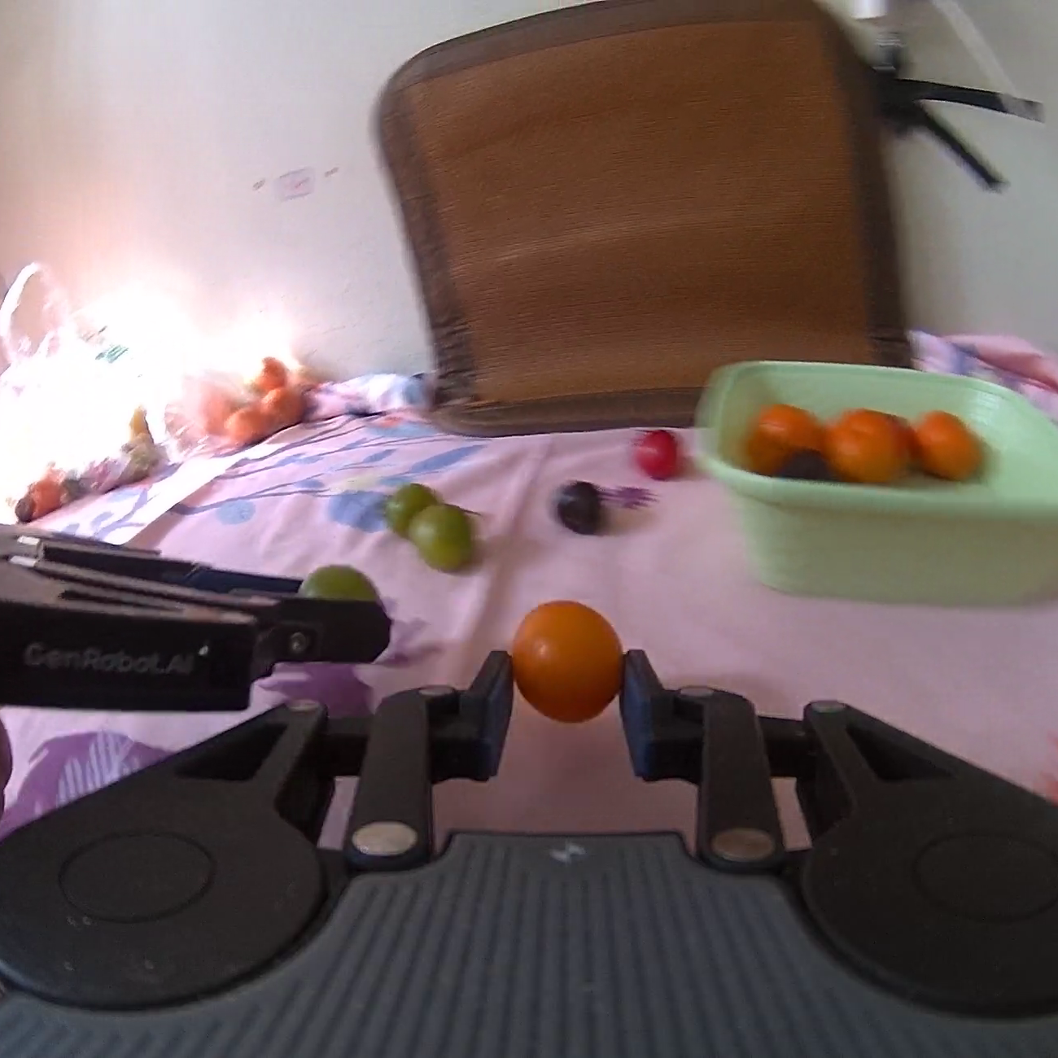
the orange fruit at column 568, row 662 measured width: 0.9 in
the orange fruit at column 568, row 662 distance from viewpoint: 4.9 in
